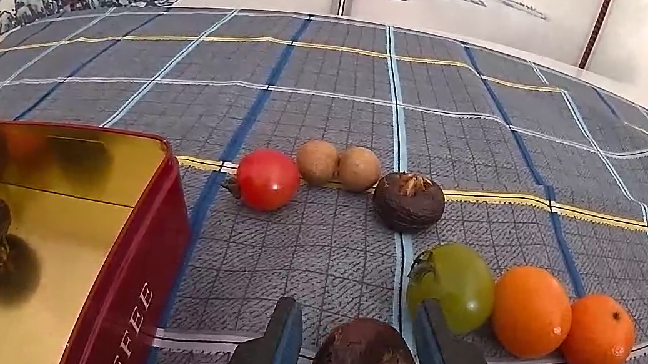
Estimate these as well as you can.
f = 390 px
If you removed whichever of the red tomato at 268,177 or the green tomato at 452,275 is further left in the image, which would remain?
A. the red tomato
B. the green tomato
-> B
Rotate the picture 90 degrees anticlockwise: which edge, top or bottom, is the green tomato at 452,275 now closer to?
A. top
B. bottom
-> A
